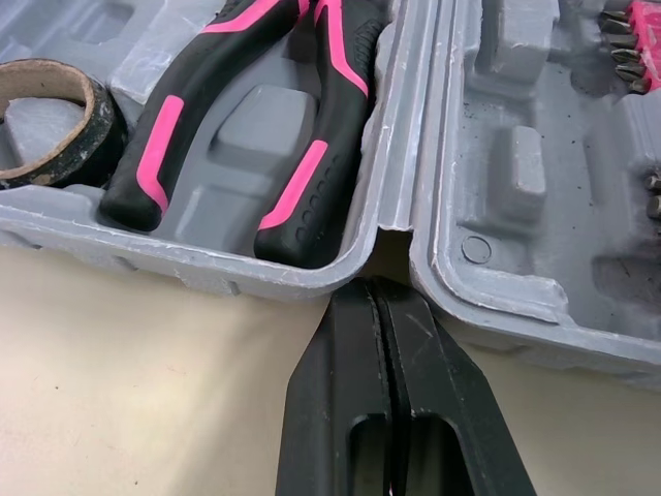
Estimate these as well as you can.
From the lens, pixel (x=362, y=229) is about 3 in away.
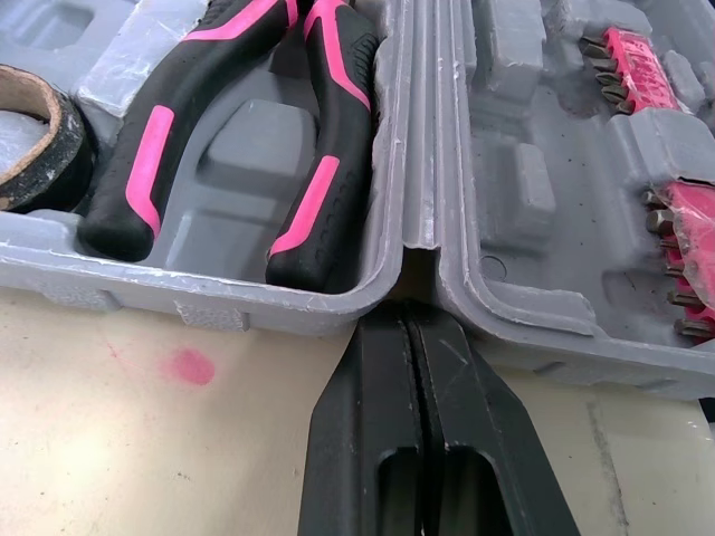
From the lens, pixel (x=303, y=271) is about 3 in away.
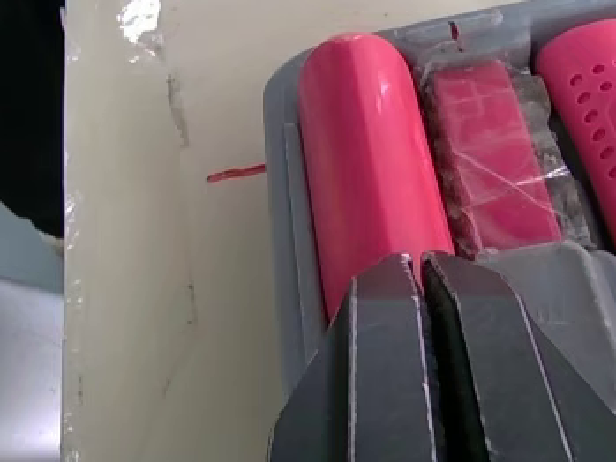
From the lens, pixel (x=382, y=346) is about 3 in away.
